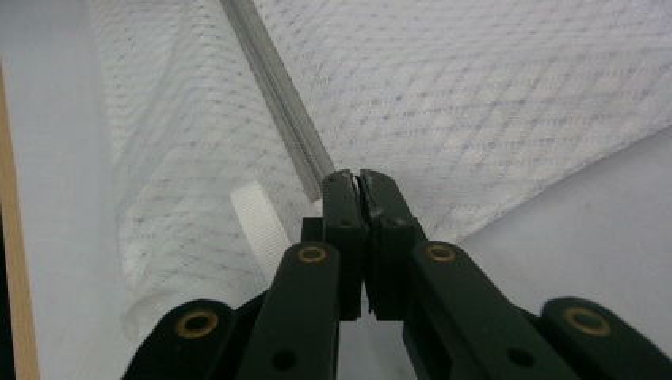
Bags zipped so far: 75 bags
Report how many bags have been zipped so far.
75 bags
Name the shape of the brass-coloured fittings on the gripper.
Round, like rings
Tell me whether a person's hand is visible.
No, none is visible.
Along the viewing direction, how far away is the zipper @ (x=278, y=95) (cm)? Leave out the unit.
13.2
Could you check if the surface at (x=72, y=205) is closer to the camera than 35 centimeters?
yes
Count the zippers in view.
There is one zipper.
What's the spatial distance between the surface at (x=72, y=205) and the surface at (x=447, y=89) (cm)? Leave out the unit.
16.1
